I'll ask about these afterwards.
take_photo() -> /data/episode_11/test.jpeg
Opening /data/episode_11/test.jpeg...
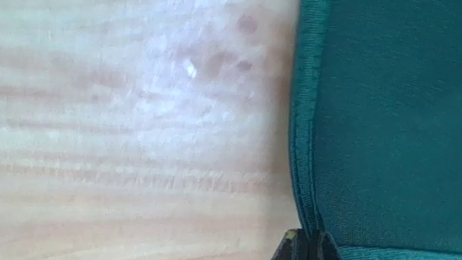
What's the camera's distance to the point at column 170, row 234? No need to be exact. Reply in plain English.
The depth is 179 mm.

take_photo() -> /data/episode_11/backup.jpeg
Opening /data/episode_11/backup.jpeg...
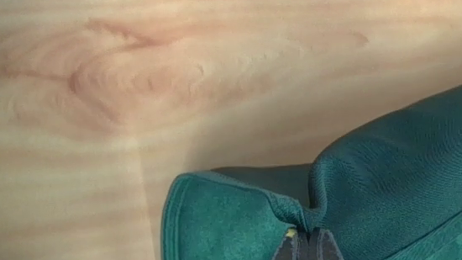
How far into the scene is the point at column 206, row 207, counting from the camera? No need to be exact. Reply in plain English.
252 mm, roughly.

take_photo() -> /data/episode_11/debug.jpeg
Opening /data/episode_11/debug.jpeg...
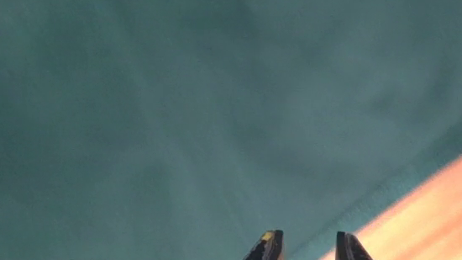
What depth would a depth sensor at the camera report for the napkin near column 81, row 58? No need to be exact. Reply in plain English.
Approximately 207 mm.

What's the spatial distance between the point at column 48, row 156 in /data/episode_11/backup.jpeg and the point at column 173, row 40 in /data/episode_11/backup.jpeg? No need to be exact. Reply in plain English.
Just about 81 mm.

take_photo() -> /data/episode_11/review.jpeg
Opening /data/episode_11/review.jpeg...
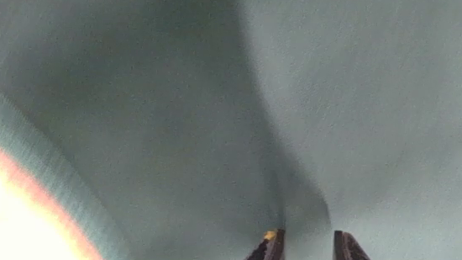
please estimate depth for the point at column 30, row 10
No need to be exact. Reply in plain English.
About 118 mm from the camera.

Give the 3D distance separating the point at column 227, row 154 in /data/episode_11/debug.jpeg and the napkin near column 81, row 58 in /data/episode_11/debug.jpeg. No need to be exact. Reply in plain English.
It comes to 69 mm.

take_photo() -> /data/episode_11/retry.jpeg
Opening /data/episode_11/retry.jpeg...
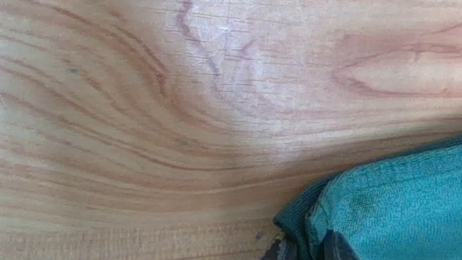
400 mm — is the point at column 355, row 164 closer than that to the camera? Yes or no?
yes

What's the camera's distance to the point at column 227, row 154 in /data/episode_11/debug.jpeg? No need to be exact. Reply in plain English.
I'd say 235 mm.

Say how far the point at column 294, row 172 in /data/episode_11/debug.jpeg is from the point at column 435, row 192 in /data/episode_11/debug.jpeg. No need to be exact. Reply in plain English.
I'd say 91 mm.

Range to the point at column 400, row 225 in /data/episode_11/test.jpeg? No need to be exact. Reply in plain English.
Somewhere near 166 mm.

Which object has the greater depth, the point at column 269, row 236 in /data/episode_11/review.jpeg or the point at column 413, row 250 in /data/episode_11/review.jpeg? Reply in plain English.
The point at column 413, row 250 in /data/episode_11/review.jpeg is the more distant one.

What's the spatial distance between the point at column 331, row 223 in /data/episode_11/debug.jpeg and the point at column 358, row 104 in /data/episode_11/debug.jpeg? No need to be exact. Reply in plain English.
That's roughly 60 mm.

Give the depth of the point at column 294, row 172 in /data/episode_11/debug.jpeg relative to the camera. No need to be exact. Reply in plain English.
250 mm from the camera.

